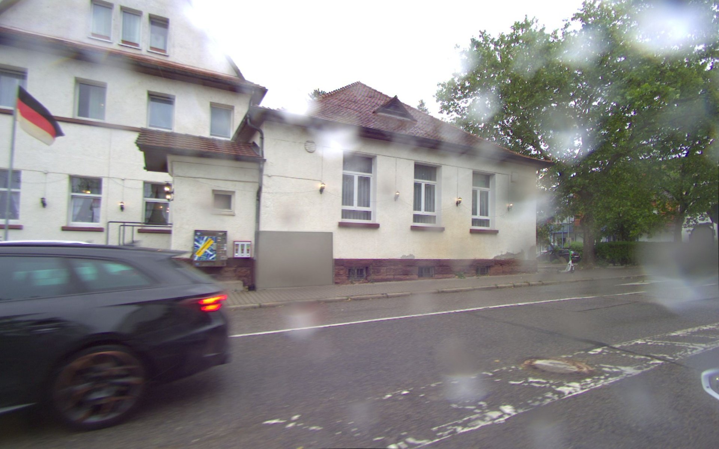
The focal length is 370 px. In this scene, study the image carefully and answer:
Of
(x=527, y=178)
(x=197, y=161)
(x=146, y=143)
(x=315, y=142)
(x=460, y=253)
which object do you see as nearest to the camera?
(x=146, y=143)

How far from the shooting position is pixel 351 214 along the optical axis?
13520 millimetres

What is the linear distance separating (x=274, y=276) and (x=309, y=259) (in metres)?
1.20

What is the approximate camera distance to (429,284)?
12.5 meters

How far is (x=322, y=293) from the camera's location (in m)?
10.6

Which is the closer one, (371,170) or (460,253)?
(371,170)

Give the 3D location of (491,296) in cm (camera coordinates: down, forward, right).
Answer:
(175, 973, 341)

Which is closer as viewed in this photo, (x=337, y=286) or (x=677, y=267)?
(x=337, y=286)

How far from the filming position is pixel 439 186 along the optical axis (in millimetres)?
14950

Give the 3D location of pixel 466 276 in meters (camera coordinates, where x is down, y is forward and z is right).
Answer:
(1.87, 14.54, 4.12)

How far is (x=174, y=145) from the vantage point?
34.4ft

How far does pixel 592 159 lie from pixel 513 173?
6756 mm

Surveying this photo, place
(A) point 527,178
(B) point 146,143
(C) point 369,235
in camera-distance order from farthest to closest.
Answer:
(A) point 527,178 → (C) point 369,235 → (B) point 146,143

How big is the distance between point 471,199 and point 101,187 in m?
14.8

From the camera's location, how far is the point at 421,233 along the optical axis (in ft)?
47.2

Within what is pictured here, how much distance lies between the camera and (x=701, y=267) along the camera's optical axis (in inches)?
771

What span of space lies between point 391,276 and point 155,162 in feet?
30.3

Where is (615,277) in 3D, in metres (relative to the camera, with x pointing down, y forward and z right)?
(1.92, 14.77, 10.15)

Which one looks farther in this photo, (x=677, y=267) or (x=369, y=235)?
(x=677, y=267)

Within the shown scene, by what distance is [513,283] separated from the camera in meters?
13.2

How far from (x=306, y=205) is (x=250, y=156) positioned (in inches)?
90.3

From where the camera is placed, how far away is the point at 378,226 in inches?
532

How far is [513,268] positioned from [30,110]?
702 inches
